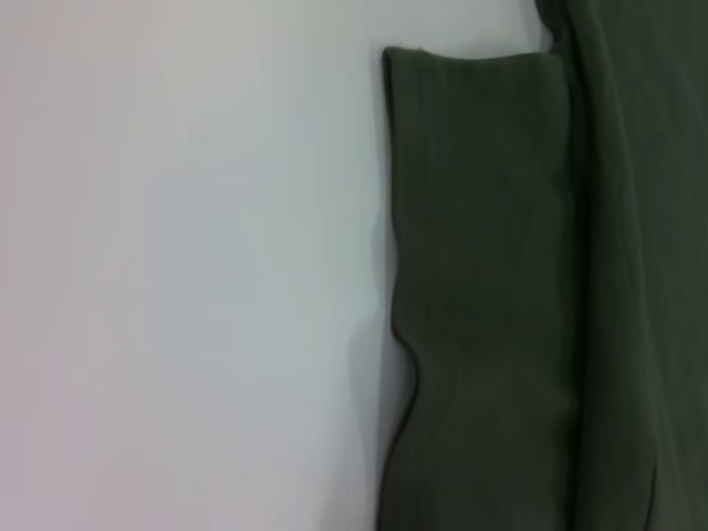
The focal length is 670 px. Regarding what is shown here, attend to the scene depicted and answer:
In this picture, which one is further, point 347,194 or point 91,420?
point 347,194

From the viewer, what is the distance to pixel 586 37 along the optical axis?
10.72 inches

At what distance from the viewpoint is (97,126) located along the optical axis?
177 mm

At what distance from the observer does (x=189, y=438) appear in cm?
17.3

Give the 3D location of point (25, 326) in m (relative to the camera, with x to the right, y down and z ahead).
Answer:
(-0.075, 0.013, 0.159)

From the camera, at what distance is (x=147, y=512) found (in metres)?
0.164

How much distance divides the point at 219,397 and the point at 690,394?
199 millimetres

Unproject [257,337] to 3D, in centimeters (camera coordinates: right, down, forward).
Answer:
(-2.5, 1.9, 18.8)

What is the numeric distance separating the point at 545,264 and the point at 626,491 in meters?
0.082

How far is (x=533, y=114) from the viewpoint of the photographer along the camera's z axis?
25.8 centimetres

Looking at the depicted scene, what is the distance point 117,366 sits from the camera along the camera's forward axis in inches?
6.59

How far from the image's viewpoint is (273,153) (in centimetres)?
20.2

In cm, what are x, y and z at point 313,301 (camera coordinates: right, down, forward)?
(-1.0, 0.9, 19.9)

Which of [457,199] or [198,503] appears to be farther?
[457,199]

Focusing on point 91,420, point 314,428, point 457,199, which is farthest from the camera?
point 457,199

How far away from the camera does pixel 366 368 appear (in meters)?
0.204

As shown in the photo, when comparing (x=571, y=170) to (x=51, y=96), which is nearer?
(x=51, y=96)

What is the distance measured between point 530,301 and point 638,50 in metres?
0.146

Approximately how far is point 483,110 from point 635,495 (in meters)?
0.144

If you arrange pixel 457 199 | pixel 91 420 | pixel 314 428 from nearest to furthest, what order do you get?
pixel 91 420
pixel 314 428
pixel 457 199

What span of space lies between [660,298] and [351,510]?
6.47 inches

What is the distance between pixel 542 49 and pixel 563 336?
118mm

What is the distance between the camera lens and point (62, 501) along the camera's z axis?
15.6 cm
